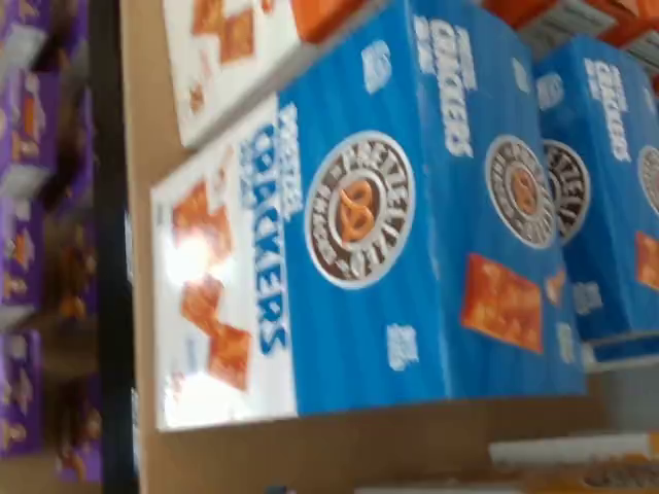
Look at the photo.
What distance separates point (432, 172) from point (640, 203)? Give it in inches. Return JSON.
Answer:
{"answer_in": 5.3}
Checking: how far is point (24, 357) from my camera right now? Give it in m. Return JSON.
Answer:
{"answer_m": 0.718}
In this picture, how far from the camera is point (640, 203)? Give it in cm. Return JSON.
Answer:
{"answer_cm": 28.2}
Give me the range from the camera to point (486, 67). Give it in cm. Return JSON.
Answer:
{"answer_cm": 22.5}
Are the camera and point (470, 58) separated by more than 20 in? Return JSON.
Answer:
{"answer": false}
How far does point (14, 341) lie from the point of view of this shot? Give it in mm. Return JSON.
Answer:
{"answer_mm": 717}
